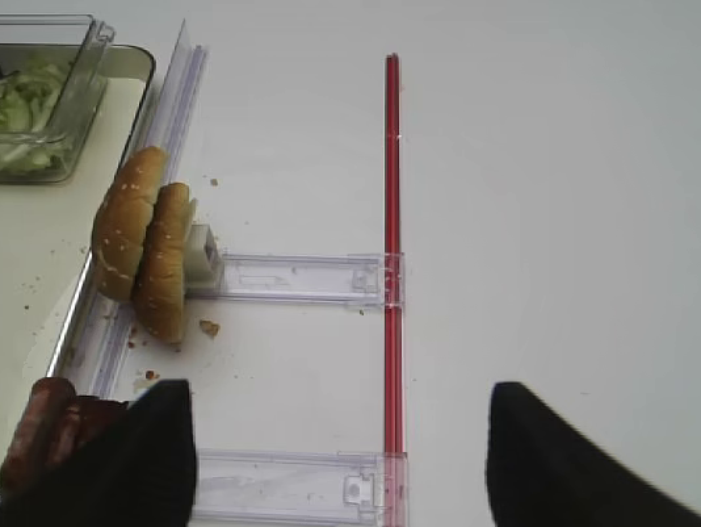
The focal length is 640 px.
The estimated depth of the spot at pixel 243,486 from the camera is 13.0 in.
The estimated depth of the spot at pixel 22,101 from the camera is 18.1 in.
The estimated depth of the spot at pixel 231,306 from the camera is 15.5 in.
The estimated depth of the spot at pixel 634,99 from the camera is 20.1 in.
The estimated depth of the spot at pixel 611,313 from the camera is 15.5 in.
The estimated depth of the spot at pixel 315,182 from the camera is 18.0 in.
